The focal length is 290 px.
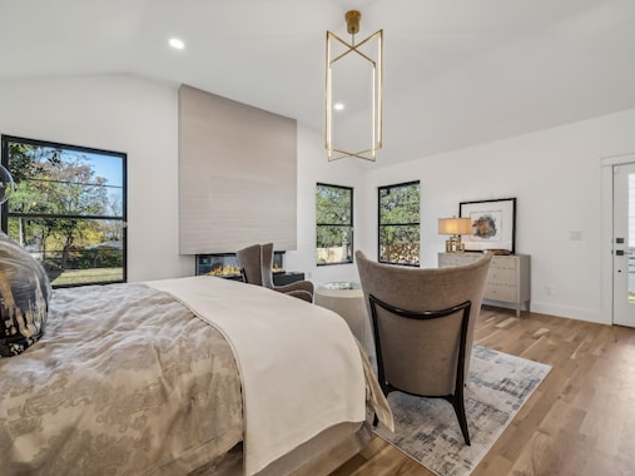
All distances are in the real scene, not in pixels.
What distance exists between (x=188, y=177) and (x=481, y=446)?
4.16m

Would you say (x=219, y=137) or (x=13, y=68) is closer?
(x=13, y=68)

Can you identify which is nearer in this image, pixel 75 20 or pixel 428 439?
pixel 428 439

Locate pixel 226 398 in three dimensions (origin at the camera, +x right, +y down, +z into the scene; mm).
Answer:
(-317, 563, 1042)

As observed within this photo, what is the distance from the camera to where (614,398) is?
6.41 ft

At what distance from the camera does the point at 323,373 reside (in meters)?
1.28

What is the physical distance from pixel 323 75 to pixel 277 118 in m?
1.41

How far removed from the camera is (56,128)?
335cm

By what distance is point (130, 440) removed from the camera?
889 mm

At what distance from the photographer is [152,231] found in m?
3.91

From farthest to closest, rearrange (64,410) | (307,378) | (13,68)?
(13,68) > (307,378) > (64,410)

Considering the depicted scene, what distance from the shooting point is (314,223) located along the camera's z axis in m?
5.52

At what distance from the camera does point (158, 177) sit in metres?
3.96

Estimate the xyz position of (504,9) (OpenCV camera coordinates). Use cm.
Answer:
(161, -197, 246)

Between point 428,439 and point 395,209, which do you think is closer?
point 428,439

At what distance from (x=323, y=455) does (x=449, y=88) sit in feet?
13.7

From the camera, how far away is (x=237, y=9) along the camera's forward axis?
251 cm

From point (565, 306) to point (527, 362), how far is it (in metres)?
1.94

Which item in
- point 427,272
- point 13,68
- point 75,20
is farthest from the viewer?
point 13,68

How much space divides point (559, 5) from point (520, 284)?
3044 millimetres

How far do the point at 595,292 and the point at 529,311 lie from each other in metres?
0.80

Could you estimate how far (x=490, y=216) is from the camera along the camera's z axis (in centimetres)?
445

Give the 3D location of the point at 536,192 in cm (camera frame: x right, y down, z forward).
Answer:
(309, -65, 401)
